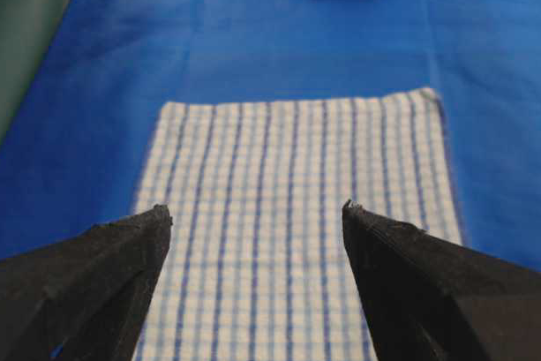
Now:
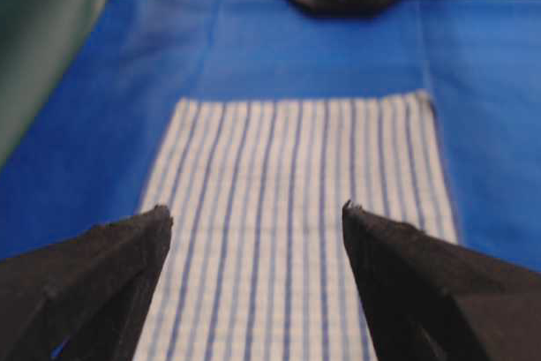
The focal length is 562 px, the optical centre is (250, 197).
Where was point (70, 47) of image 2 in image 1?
[42, 38]
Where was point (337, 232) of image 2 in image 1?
[340, 266]
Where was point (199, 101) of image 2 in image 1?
[187, 104]
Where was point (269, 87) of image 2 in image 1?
[262, 85]
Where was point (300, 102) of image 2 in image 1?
[296, 103]
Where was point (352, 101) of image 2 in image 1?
[352, 100]
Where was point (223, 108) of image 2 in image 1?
[213, 111]
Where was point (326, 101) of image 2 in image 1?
[324, 101]
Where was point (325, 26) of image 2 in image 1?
[320, 6]
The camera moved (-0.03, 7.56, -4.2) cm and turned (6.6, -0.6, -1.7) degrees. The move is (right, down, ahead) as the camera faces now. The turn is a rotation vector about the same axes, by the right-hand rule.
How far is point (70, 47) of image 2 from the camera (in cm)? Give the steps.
Match in image 1: (42, 38)
Lens distortion: small
Corrected for the turn = (42, 38) rotated by (-6.6, 0.6, 1.7) degrees = (58, 101)
Disparity in y = 101 - 47 = 54 px
Pixels from centre = 101 - 197 = -96 px
Depth = (focal length × move down - pixels from centre × move ahead) / disparity = (562 × 7.56 - (-96) × (-4.2)) / 54 = (4248.72 - 403.2) / 54 = 3845.52 / 54 = 71.2 cm
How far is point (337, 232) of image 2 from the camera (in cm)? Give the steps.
Match in image 1: (340, 266)
Lens distortion: small
Corrected for the turn = (340, 266) rotated by (-6.6, 0.6, 1.7) degrees = (345, 336)
Disparity in y = 336 - 232 = 104 px
Pixels from centre = 336 - 197 = 139 px
Depth = (focal length × move down - pixels from centre × move ahead) / disparity = (562 × 7.56 - 139 × (-4.2)) / 104 = (4248.72 - (-583.8)) / 104 = 4832.52 / 104 = 46.5 cm
